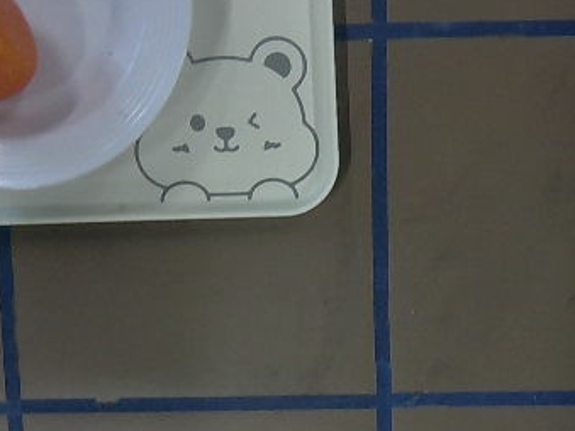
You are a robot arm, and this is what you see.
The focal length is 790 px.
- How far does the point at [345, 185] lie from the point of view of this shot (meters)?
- It's about 0.510 meters away.
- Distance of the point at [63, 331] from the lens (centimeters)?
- It's roughly 52.7 centimeters from the lens.
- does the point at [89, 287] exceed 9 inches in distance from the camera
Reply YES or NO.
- YES
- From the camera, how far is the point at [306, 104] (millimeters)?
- It's 509 millimeters away.
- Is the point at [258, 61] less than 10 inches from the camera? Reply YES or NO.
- NO
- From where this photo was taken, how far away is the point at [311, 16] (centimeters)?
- It's 50.7 centimeters away.
